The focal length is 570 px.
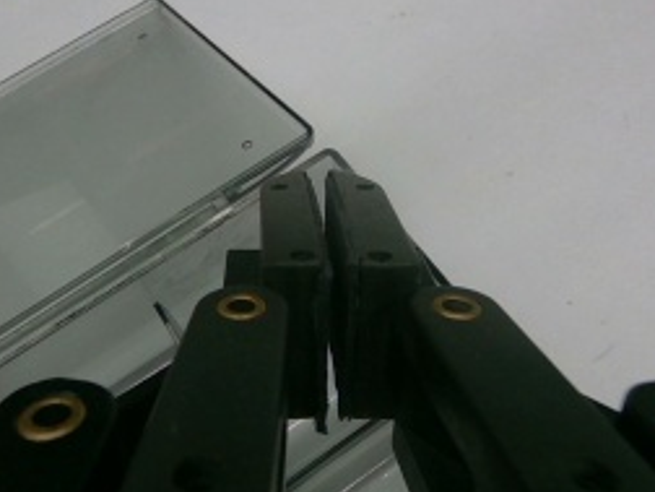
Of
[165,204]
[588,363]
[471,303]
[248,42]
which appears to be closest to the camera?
[471,303]

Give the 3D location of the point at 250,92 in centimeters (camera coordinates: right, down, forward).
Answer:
(-3.0, -5.9, 21.6)

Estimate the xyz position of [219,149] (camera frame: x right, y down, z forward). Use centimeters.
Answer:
(-4.0, -3.6, 20.6)

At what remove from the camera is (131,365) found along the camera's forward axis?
0.172 meters

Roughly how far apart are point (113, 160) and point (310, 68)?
8.4cm

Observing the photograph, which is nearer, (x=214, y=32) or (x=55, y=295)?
(x=55, y=295)

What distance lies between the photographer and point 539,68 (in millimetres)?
217

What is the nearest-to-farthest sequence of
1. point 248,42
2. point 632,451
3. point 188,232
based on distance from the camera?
point 632,451 < point 188,232 < point 248,42

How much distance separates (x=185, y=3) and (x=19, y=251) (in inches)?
4.89

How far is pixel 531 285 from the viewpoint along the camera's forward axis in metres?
0.183

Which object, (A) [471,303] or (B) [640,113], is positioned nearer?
(A) [471,303]

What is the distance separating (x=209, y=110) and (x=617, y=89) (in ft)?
0.490

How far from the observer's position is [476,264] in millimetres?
186

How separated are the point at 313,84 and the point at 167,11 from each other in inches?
2.95

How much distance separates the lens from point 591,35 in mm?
222

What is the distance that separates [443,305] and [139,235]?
13.8cm

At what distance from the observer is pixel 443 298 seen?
81mm

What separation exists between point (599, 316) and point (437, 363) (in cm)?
12.8

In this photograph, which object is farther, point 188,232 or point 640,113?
point 640,113

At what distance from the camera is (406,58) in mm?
220

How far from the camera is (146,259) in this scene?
0.466ft

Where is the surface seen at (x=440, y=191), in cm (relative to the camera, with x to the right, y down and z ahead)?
(3.8, -1.9, 19.7)

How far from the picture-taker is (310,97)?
214 millimetres
